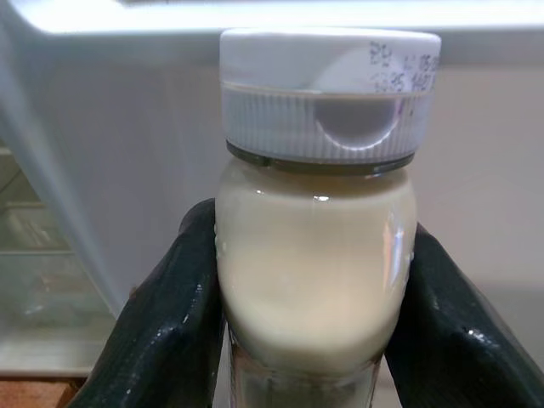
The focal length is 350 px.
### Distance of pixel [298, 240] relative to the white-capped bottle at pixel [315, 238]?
3 mm

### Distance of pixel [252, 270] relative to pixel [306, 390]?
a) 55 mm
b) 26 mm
b) 26 mm

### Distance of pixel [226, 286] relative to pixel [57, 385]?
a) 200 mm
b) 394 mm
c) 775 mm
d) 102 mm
c) 775 mm

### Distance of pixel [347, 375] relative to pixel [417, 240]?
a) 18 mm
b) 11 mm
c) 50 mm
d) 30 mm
d) 30 mm

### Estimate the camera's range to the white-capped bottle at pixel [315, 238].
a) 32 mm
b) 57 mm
b) 57 mm

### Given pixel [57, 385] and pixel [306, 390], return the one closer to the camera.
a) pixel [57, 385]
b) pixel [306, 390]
b) pixel [306, 390]

